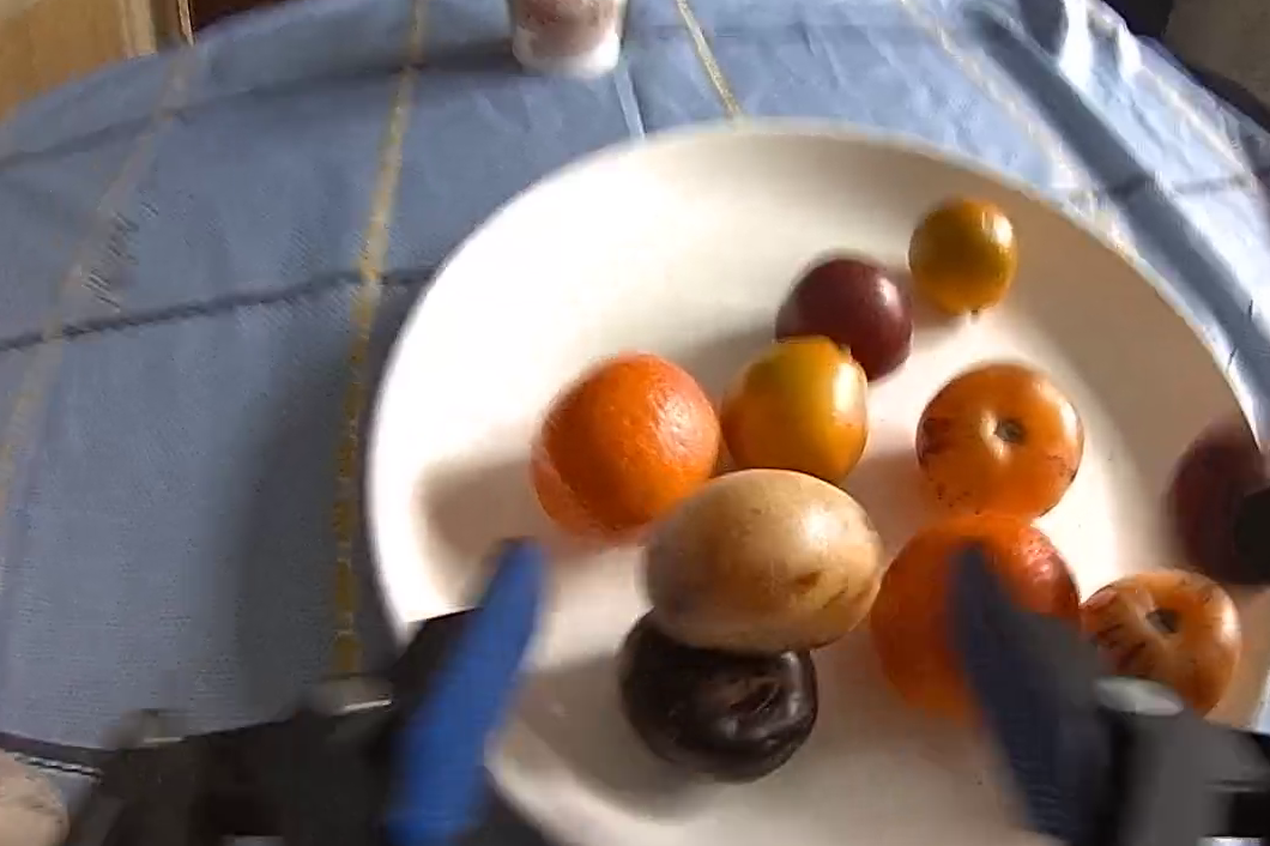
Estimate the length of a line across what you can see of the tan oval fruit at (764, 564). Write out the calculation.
True span ≈ 3.3 cm
Edge pixels: (764, 470), (764, 652)
Apparent span = 652 - 470 = 182 px
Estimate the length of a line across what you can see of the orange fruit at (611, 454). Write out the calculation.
True span ≈ 4.5 cm
Edge pixels: (544, 509), (697, 384)
Apparent span = √((697 - 544)² + (509 - 384)²) = 198 px
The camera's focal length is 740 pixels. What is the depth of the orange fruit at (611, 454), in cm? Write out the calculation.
Distance from the camera = focal length · true span / apparent span = 740 · 4.5 / 198 = 16.8 cm
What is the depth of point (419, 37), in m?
0.36
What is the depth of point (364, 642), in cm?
16.2
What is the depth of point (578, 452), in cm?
15.6
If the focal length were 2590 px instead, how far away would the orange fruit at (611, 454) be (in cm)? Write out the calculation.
Distance from the camera = focal length · true span / apparent span = 2590 · 4.5 / 198 = 58.9 cm
